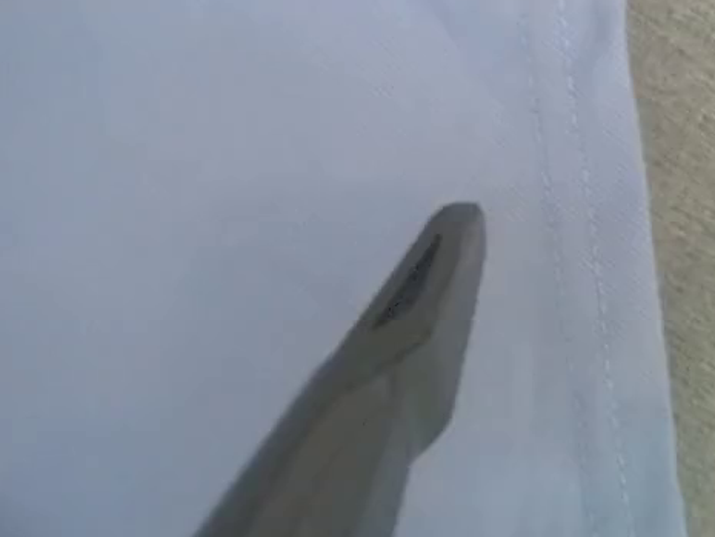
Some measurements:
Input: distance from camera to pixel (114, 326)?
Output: 5.5 in.
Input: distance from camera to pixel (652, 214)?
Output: 4.9 in.
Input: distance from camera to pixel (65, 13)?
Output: 5.3 in.
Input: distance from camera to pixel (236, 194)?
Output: 5.3 in.
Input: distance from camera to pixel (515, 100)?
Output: 4.9 in.
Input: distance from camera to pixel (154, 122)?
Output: 5.3 in.
